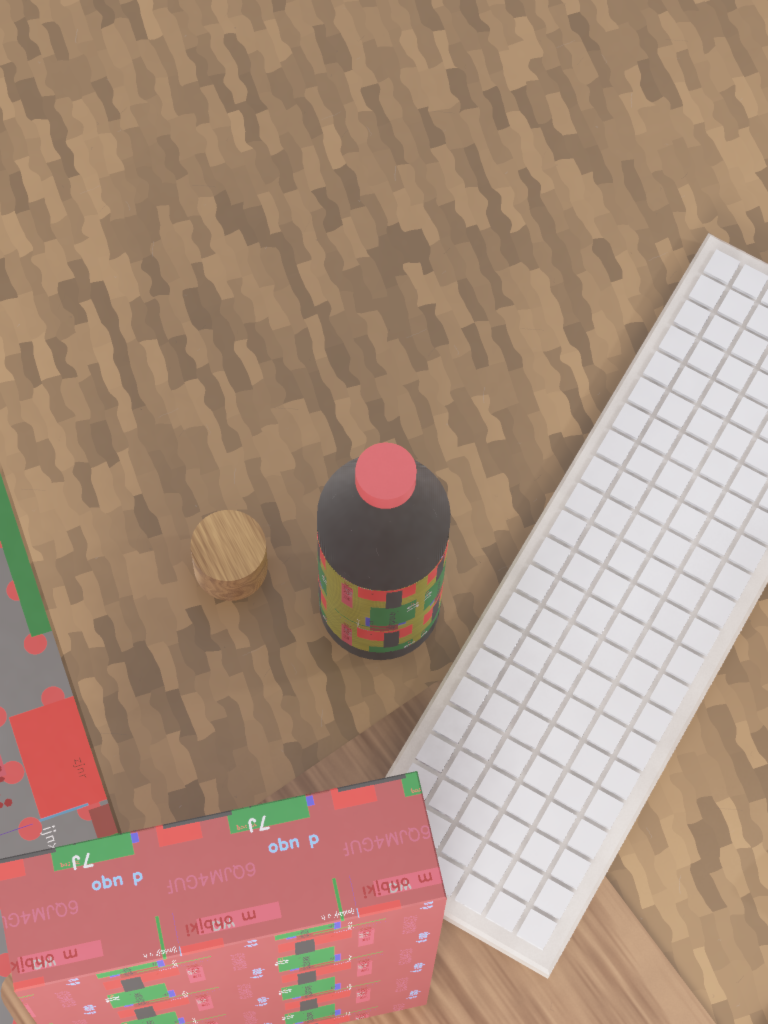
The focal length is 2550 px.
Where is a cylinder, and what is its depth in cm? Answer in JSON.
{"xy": [229, 555], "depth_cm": 142.0}
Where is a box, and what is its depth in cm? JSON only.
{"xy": [234, 915], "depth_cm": 110.2}
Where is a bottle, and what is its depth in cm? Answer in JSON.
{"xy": [382, 553], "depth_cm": 129.1}
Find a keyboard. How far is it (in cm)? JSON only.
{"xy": [606, 624], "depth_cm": 142.7}
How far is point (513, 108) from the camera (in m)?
1.560
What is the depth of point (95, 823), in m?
2.057
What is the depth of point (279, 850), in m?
1.112
